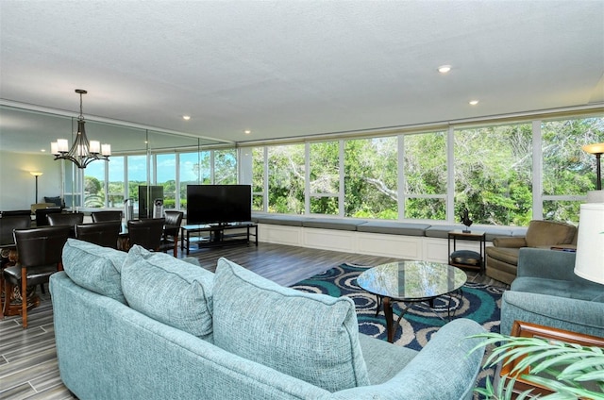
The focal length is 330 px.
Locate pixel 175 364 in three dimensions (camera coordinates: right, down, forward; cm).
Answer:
(-44, 57, 113)

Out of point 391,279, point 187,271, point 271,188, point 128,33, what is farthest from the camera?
point 271,188

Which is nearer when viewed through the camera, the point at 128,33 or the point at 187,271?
the point at 187,271

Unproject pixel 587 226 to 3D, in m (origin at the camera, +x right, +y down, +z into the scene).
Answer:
(0.94, 0.09, 1.07)

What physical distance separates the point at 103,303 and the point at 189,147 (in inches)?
242

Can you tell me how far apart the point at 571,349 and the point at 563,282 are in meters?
2.70

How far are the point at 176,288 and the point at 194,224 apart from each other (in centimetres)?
556

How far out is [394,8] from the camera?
211 centimetres

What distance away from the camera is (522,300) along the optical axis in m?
1.82

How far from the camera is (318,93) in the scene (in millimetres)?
4020

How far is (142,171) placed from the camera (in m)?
6.27

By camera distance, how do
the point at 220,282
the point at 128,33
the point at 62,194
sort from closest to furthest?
the point at 220,282, the point at 128,33, the point at 62,194

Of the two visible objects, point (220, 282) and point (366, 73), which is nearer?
point (220, 282)

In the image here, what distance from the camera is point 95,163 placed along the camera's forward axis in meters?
5.60

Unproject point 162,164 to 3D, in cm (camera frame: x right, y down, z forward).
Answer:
(-286, -73, 668)

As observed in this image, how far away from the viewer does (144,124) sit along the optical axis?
5.98 meters

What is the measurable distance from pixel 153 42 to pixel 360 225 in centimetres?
454

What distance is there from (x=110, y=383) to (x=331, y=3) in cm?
240

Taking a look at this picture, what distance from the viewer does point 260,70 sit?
321 cm

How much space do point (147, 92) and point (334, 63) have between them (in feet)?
7.72

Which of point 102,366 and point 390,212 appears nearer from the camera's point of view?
point 102,366

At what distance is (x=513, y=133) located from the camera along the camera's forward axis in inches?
208

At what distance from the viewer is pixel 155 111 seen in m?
4.95
